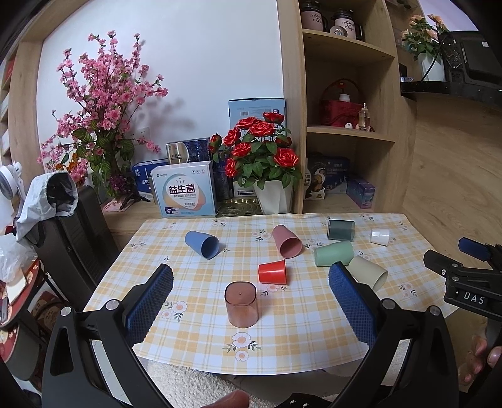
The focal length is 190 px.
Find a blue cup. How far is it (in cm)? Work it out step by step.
Position in the image: (204, 244)
Opposite edges: (186, 233), (218, 252)
Size in pixels = sqrt((218 - 186)**2 + (252 - 233)**2) = 37 px
Real size ~ 11.4 cm
Distance = focal length * real size / size in pixels = 190 * 11.4 / 37 = 58.5 cm
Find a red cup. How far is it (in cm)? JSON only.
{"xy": [272, 272], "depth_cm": 43.6}
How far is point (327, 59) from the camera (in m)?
0.674
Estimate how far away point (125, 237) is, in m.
0.786
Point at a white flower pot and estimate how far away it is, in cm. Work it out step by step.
Position in the image: (274, 199)
Opposite edges: (257, 197), (291, 196)
Size in pixels = sqrt((291 - 257)**2 + (197 - 196)**2) = 34 px
Real size ~ 13.1 cm
Distance = focal length * real size / size in pixels = 190 * 13.1 / 34 = 73.2 cm
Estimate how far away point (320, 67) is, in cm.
72.7
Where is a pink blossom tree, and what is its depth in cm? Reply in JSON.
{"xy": [115, 88], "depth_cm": 61.6}
